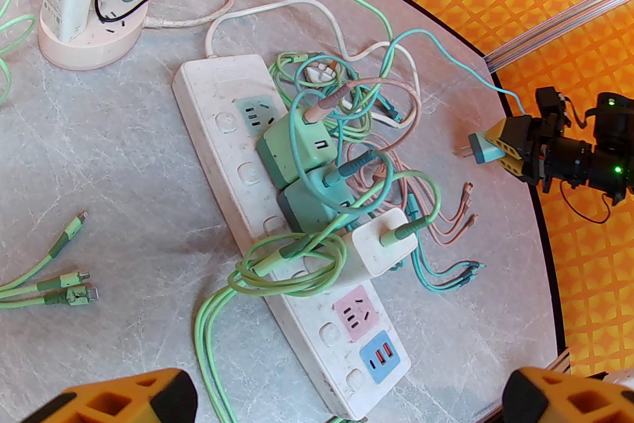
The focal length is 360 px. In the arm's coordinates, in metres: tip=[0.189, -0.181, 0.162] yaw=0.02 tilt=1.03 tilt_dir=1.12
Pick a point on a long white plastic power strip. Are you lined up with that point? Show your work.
Long white plastic power strip: at (215, 94)
Where the gripper would land if lowered vertically: (177, 353)
Error right in the image ≈ -0.006 m (measured in the arm's xy plane; from this camera angle, the point appears right of the landing spot)
Error up in the image ≈ 0.179 m
Image right, in the arm's axes = (cos(yaw), sin(yaw)) = (cos(0.02), sin(0.02)) = (1.000, 0.020)
Image up, in the arm's axes = (-sin(yaw), cos(yaw)) = (-0.020, 1.000)
Move = error right * image right + error up * image up = -0.006 * (1.000, 0.020) + 0.179 * (-0.020, 1.000) = (-0.010, 0.179) m
Goal = tip + move = (0.189, -0.181) + (-0.010, 0.179) = (0.179, -0.002) m
Distance to move = sqrt((-0.010)^2 + 0.179^2) = 0.179 m
Lined up (within 0.02 m)? 0.179 >= 0.02, so no
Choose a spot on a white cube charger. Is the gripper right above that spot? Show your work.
White cube charger: at (376, 250)
Where the gripper would land if lowered vertically: (177, 353)
Error right in the image ≈ 0.089 m
Error up in the image ≈ 0.066 m
Image right, in the arm's axes = (cos(yaw), sin(yaw)) = (cos(0.02), sin(0.02)) = (1.000, 0.020)
Image up, in the arm's axes = (-sin(yaw), cos(yaw)) = (-0.020, 1.000)
Move = error right * image right + error up * image up = 0.089 * (1.000, 0.020) + 0.066 * (-0.020, 1.000) = (0.088, 0.068) m
Goal = tip + move = (0.189, -0.181) + (0.088, 0.068) = (0.277, -0.113) m
Distance to move = sqrt(0.088^2 + 0.068^2) = 0.111 m
Lined up (within 0.02 m)? 0.111 >= 0.02, so no
